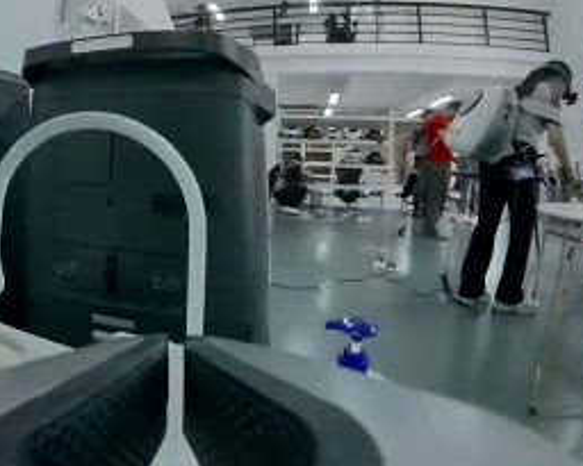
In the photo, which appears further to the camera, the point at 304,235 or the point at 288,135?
the point at 288,135

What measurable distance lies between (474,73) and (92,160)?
19.586 ft

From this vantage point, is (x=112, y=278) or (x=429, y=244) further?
(x=429, y=244)

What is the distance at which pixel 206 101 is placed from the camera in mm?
589

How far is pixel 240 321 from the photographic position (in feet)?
2.286

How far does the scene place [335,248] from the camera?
3.293 m

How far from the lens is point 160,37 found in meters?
0.495

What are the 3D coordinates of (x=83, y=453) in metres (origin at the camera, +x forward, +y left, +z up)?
(0.062, 0.042, -0.052)

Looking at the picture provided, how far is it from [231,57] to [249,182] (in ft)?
0.803

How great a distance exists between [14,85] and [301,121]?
18.534ft

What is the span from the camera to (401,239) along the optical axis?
3743 mm

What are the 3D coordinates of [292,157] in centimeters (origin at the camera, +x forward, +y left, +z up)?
(611.3, -4.9, 132.1)

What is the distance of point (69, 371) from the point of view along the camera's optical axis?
2.79 inches

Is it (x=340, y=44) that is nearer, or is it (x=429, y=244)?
(x=429, y=244)

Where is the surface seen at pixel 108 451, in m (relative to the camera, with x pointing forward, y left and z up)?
(0.071, 0.041, -0.056)

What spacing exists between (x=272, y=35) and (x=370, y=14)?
5.385 ft

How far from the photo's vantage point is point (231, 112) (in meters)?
0.617

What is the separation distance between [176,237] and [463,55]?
5904 mm

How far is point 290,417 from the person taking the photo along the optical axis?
6.9 centimetres

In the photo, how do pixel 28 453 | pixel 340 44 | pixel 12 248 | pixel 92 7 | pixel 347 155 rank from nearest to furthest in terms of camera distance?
pixel 28 453, pixel 92 7, pixel 12 248, pixel 340 44, pixel 347 155

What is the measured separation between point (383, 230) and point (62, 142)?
390.3 centimetres

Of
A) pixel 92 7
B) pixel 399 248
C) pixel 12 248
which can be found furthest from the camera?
pixel 399 248

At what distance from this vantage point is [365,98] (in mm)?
6062
